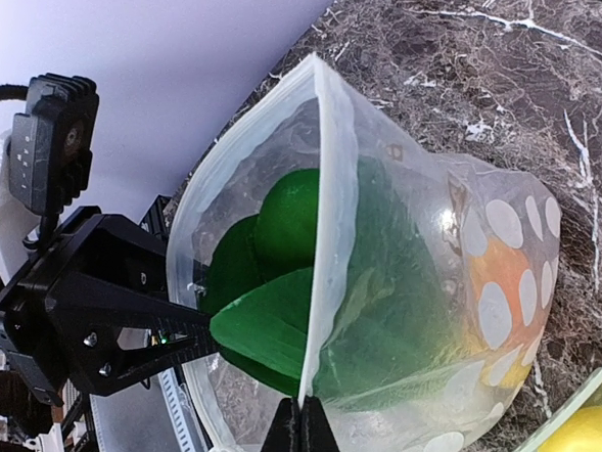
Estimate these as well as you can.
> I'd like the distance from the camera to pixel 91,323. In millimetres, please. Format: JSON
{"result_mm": 124}
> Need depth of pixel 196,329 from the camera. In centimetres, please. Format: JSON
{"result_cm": 13.9}
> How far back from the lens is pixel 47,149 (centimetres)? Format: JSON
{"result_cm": 9.9}
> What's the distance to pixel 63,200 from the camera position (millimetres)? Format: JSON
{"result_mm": 120}
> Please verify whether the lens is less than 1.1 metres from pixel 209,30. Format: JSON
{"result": true}
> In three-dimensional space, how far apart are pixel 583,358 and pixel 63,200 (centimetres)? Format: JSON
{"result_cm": 34.5}
